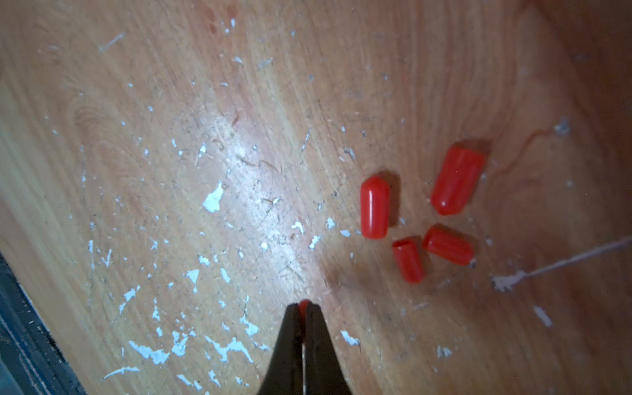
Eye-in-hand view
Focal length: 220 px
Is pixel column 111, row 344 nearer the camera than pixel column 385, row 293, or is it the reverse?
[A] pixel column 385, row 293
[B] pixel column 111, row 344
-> [A] pixel column 385, row 293
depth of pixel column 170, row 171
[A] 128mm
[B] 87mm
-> [A] 128mm
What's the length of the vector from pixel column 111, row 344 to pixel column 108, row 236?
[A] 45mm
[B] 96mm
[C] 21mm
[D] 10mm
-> [B] 96mm
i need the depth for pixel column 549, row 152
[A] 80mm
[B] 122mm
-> [A] 80mm
